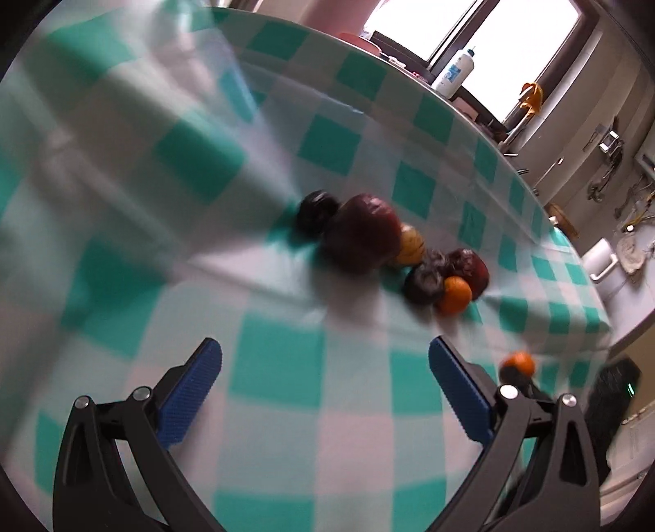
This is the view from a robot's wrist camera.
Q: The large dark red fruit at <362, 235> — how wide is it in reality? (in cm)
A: About 6.2 cm.
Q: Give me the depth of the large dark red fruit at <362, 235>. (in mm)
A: 181 mm or so.
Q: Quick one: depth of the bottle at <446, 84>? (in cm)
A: Somewhere near 67.5 cm.
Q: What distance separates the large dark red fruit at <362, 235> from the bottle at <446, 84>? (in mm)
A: Estimated: 935 mm.
